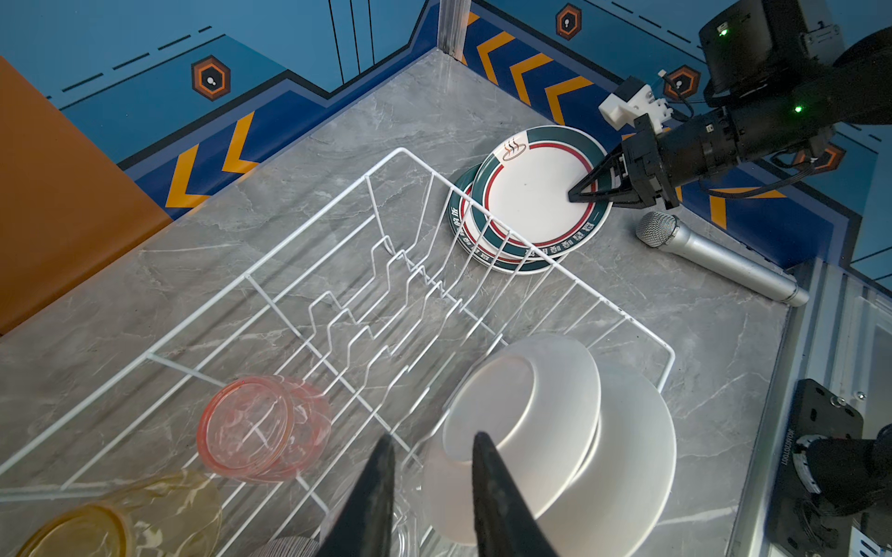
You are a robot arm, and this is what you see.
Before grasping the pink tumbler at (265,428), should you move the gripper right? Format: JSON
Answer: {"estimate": false}
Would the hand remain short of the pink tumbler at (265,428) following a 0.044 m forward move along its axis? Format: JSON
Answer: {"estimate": true}
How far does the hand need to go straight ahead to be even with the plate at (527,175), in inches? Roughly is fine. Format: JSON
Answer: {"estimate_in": 15}
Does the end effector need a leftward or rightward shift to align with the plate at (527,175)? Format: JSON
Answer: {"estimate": "right"}
